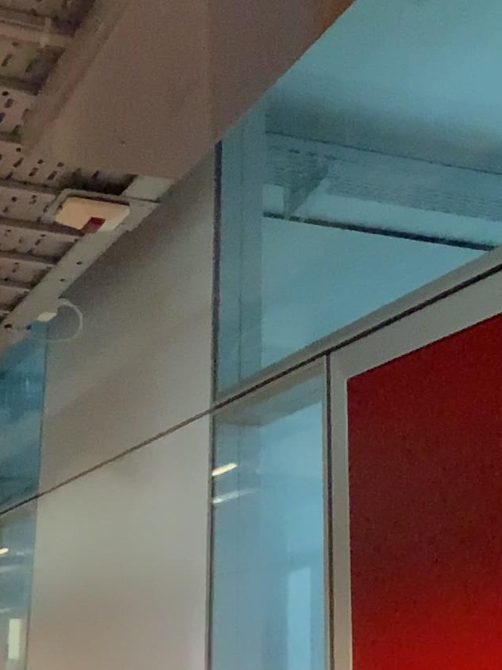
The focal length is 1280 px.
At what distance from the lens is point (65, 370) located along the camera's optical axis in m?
3.28

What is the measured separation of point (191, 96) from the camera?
1254mm

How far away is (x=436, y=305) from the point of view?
1571 mm

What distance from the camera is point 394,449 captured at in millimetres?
1647

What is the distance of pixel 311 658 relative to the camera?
2.13 metres

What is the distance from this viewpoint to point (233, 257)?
2341 mm

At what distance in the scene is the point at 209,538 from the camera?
87.4 inches

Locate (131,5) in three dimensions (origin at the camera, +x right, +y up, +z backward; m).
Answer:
(-0.10, 0.28, -1.09)

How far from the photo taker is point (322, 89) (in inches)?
102

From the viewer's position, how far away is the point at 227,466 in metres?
2.25
